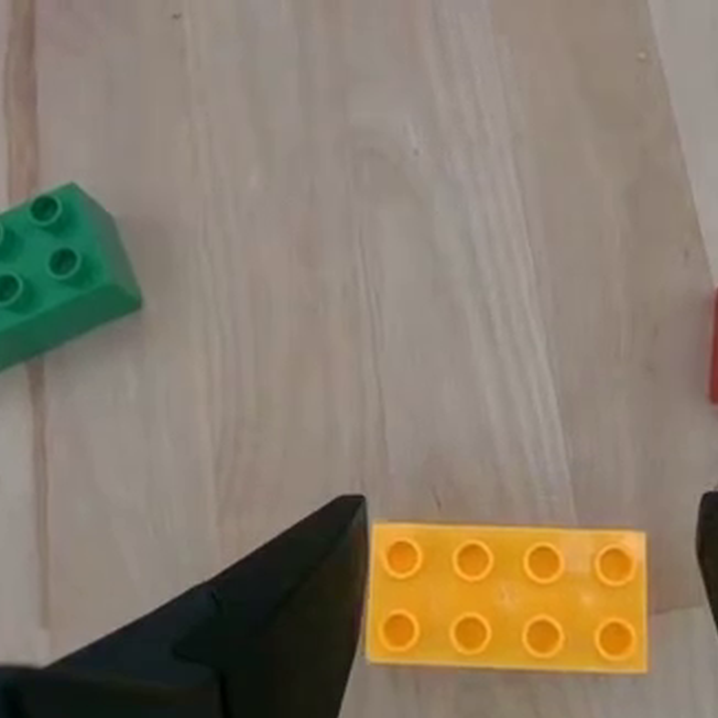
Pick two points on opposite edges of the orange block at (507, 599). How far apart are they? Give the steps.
True span ≈ 3.1 cm
Edge pixels: (505, 667), (510, 524)
Apparent span = sqrt((510 - 505)^2 + (667 - 524)^2) = 143 px
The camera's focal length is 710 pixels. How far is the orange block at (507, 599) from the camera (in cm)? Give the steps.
Distance = focal length * true span / apparent span = 710 * 3.1 / 143 = 15.4 cm
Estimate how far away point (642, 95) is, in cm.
20.5
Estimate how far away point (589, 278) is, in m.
0.195
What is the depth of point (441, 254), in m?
0.197
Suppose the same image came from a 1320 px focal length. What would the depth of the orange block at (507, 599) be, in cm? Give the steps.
Distance = focal length * true span / apparent span = 1320 * 3.1 / 143 = 28.6 cm
